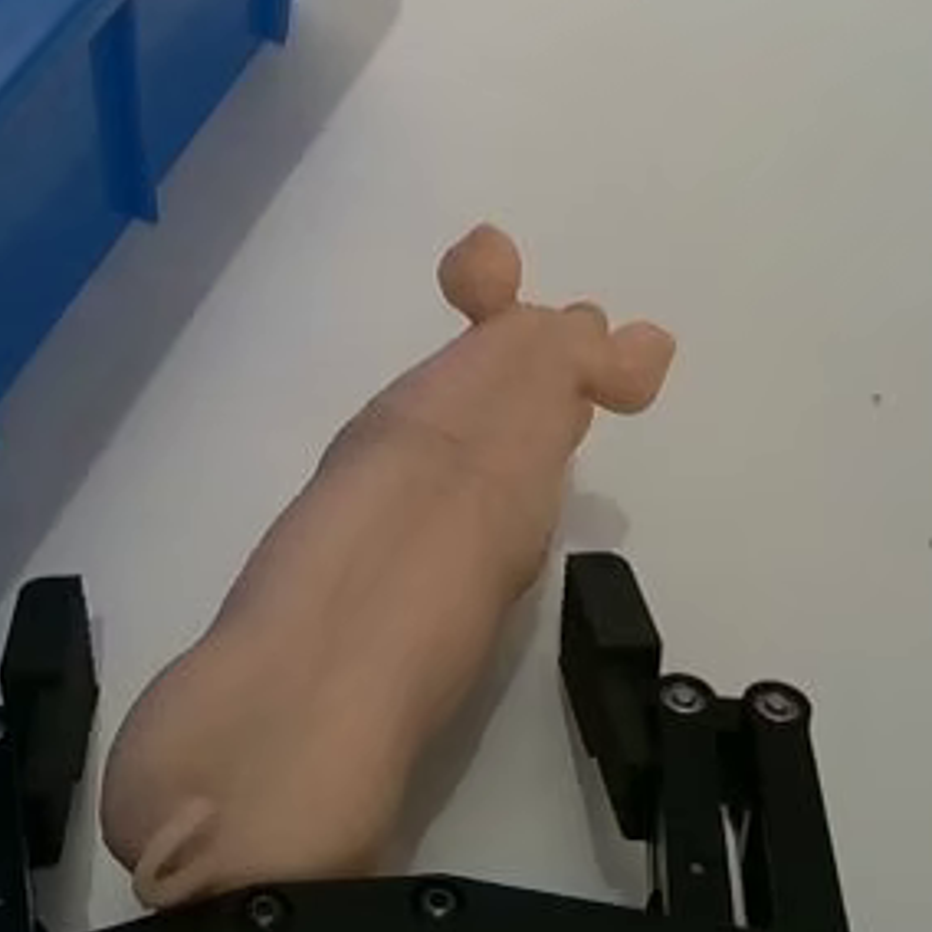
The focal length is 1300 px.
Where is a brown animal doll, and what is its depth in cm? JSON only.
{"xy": [267, 753], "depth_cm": 12.2}
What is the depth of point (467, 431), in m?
0.14
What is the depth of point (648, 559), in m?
0.18
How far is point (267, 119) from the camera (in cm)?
22.0
